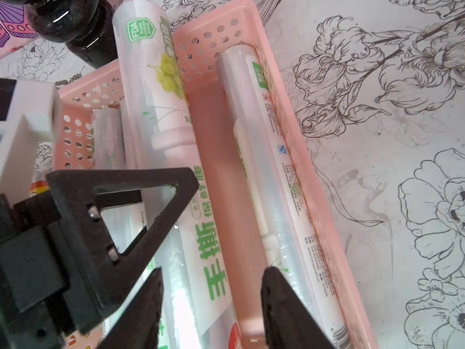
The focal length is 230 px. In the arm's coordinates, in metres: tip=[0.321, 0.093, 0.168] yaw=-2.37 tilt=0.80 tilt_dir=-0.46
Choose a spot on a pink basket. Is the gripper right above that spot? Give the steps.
Pink basket: pixel (229, 27)
Going straight down, the gripper lands at: (263, 247)
Error right in the image ≈ -0.016 m
Error up in the image ≈ 0.206 m
Image right, in the arm's axes = (cos(yaw), sin(yaw)) = (cos(-2.37), sin(-2.37)) = (-0.717, -0.697)
Image up, in the arm's axes = (-sin(yaw), cos(yaw)) = (0.697, -0.717)
Move = error right * image right + error up * image up = -0.016 * (-0.717, -0.697) + 0.206 * (0.697, -0.717) = (0.155, -0.137) m
New position = tip + move = (0.321, 0.093) + (0.155, -0.137) = (0.476, -0.044) m
Distance to move = sqrt(0.155^2 + (-0.137)^2) = 0.207 m
Lined up (within 0.02 m)? 0.207 >= 0.02, so no
